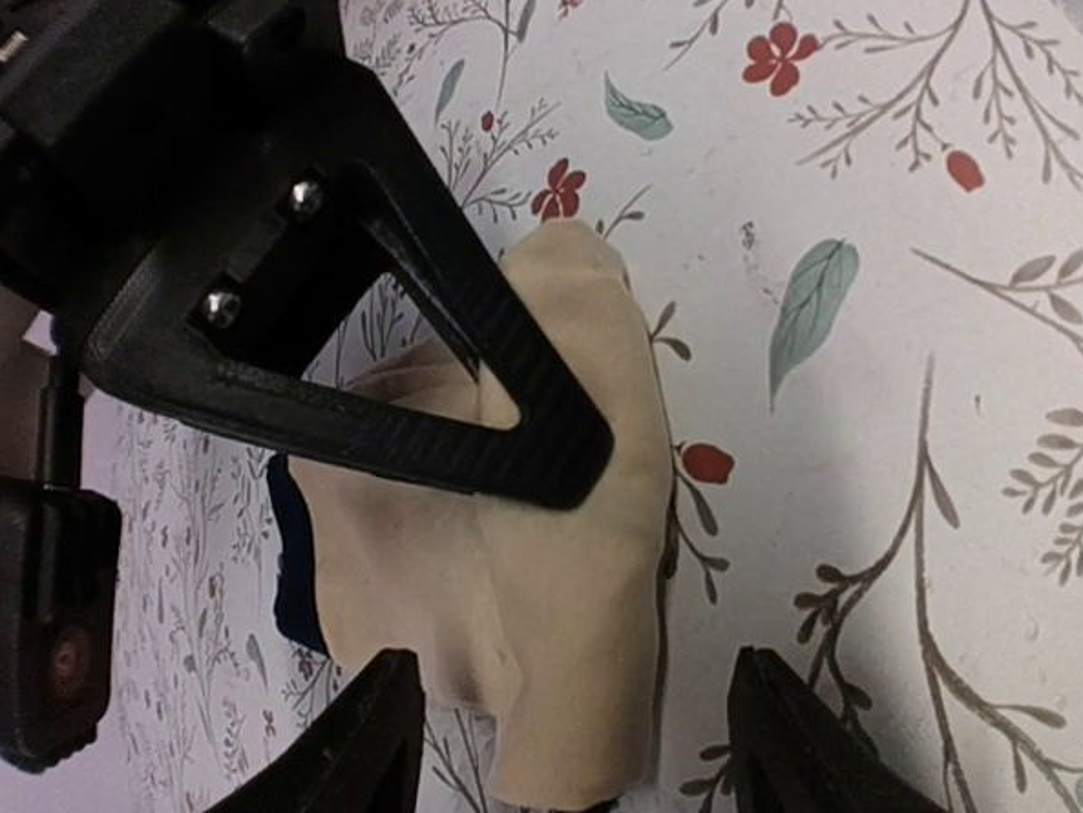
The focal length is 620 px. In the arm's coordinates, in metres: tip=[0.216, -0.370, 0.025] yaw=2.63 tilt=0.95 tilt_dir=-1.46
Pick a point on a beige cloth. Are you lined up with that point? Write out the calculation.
Beige cloth: at (526, 603)
Where the gripper would land if lowered vertically: (577, 680)
Offset right in the picture ≈ -0.007 m
Offset up in the picture ≈ 0.013 m
Picture right, in the arm's axes = (cos(yaw), sin(yaw)) = (cos(2.63), sin(2.63)) = (-0.872, 0.490)
Picture up, in the arm's axes = (-sin(yaw), cos(yaw)) = (-0.490, -0.872)
Move = offset right × picture right + offset up × picture up = -0.007 × (-0.872, 0.490) + 0.013 × (-0.490, -0.872) = (0.000, -0.015) m
Goal = tip + move = (0.216, -0.370) + (0.000, -0.015) = (0.216, -0.385) m
Length of the move = √(0.000² + (-0.015)²) = 0.015 m
Lined up (within 0.02 m)? 0.015 < 0.02, so yes
